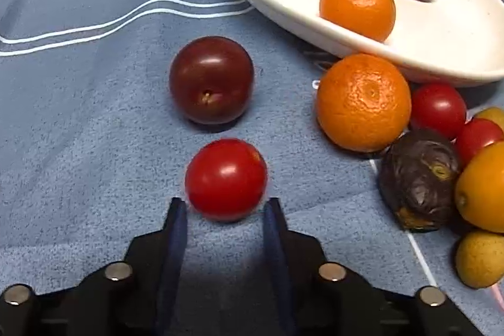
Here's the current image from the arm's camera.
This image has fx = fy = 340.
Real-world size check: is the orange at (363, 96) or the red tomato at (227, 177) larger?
orange
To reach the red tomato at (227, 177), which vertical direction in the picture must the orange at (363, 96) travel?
down
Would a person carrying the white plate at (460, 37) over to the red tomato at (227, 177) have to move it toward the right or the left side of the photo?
left
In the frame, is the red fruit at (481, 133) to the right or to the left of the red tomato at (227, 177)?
right
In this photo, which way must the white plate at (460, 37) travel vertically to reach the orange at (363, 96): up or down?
down
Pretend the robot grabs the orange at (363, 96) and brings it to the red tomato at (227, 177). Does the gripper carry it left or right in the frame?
left
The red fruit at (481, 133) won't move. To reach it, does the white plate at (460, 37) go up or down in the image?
down
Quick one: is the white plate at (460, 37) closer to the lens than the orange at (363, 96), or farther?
farther
